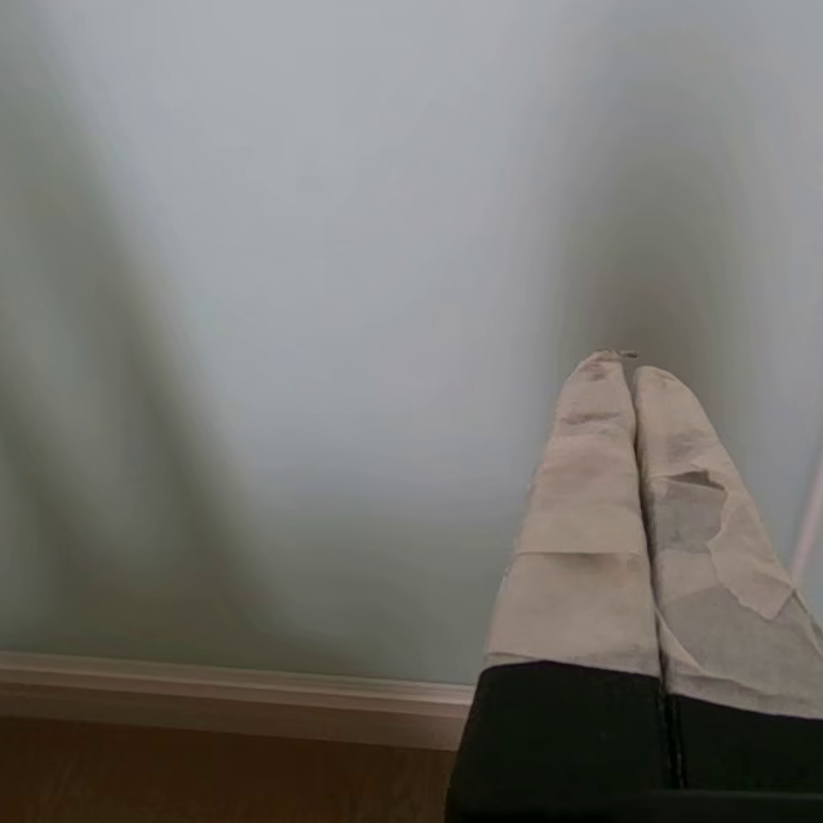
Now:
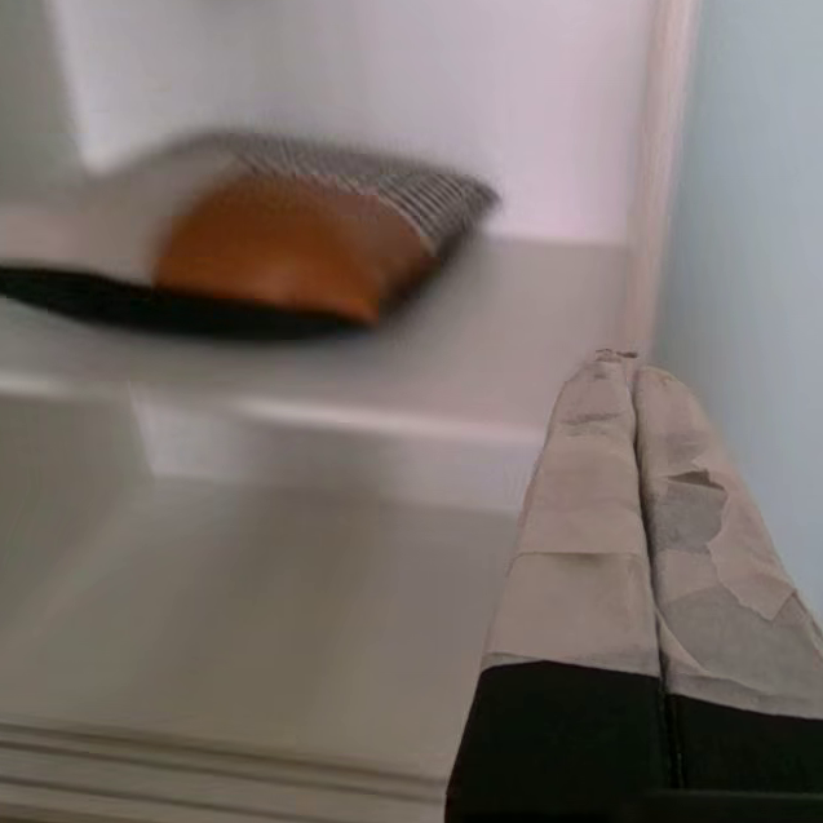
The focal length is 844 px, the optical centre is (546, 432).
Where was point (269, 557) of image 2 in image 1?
hidden
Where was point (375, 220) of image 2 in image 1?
out of view
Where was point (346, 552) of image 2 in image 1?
hidden
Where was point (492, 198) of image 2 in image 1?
out of view
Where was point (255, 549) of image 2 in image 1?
hidden
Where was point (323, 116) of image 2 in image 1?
out of view
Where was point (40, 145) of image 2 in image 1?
out of view
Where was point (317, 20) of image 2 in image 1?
out of view
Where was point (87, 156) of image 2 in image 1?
out of view
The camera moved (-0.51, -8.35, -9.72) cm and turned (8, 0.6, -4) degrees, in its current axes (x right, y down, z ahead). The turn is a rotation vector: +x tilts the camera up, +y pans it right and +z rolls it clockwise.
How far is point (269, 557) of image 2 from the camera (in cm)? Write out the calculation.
In image 1: hidden, so can't triangulate
Estimated depth ≈ 110.8 cm
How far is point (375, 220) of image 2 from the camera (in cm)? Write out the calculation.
In image 1: out of view, so can't triangulate
Estimated depth ≈ 73.0 cm
